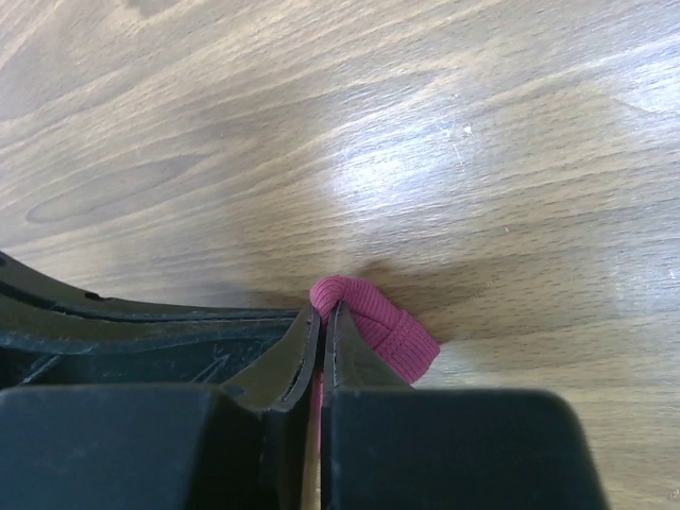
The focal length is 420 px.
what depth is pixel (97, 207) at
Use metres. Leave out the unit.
0.225
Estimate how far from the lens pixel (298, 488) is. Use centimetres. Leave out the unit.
6.7
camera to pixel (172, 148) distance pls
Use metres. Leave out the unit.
0.189
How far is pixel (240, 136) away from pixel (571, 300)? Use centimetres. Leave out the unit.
13.6
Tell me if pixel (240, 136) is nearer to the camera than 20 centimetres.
Yes.
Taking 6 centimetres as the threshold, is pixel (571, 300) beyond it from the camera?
Yes.
